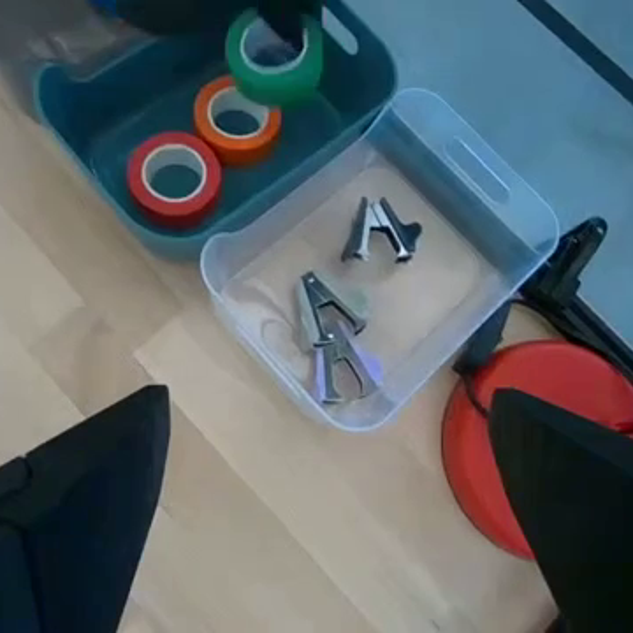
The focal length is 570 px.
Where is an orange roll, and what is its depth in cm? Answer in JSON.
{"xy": [240, 148], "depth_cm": 39.4}
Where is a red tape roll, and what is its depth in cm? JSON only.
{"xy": [173, 148], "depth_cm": 39.0}
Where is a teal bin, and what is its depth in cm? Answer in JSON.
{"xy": [106, 108], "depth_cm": 39.2}
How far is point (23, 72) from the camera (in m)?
0.412
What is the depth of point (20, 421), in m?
0.353
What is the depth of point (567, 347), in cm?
39.2
